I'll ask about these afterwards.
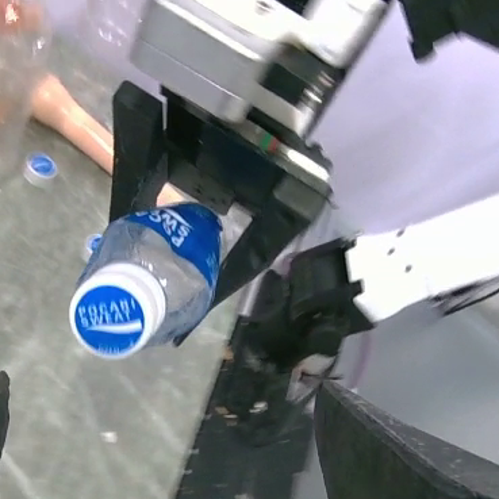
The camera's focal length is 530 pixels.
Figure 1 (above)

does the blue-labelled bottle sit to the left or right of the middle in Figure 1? left
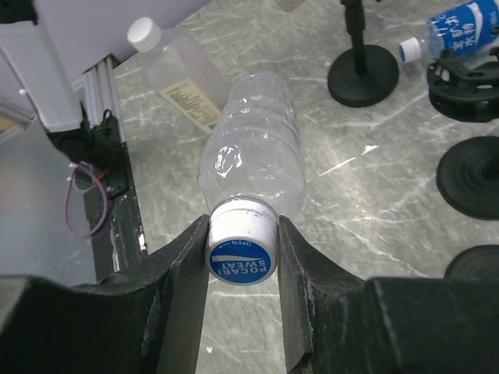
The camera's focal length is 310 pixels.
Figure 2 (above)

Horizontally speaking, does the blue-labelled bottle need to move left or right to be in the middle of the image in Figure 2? left
